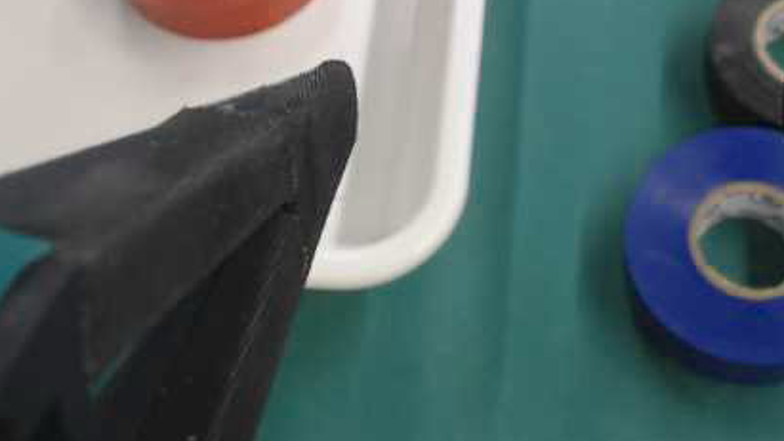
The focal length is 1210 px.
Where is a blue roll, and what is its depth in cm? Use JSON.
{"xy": [737, 333], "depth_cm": 33.9}
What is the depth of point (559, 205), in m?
0.383
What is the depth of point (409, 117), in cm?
39.4
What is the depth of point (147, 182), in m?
0.112
